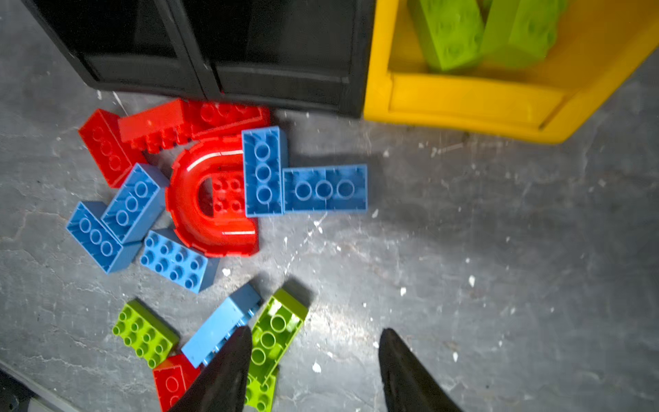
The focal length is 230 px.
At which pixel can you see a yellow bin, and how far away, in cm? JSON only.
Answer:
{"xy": [463, 103], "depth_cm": 13.8}

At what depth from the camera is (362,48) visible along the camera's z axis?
0.415ft

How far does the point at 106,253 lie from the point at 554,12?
0.372m

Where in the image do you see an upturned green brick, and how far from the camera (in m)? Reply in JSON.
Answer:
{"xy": [275, 331], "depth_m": 0.186}

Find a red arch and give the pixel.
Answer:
[210, 199]

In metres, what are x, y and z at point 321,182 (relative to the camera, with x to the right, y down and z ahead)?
(0.004, -0.016, 0.173)

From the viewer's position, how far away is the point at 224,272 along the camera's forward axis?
215 millimetres

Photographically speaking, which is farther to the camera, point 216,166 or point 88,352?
point 88,352

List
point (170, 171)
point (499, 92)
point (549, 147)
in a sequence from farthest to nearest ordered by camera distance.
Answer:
1. point (170, 171)
2. point (549, 147)
3. point (499, 92)

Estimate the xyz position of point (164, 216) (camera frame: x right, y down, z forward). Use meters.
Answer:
(-0.148, 0.009, 0.226)

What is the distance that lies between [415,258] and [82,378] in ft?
1.211

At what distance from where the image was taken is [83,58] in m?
0.186

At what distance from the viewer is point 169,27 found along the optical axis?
0.144m

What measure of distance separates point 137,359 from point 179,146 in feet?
0.685

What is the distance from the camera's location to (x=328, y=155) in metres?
0.194

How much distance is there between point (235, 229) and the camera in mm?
197

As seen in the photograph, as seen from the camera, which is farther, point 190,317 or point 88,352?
point 88,352

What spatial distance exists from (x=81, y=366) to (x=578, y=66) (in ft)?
1.577

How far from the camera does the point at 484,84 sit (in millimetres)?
131

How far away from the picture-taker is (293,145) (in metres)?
0.199
